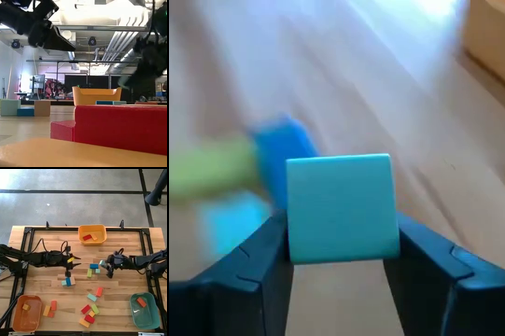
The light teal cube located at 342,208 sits 8.4 cm from the camera.
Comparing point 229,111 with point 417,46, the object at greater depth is point 417,46.
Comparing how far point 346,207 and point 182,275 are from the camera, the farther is point 182,275.
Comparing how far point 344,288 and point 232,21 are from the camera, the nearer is point 344,288.
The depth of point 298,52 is 27.0 cm.
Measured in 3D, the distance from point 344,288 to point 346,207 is 9.5 cm.
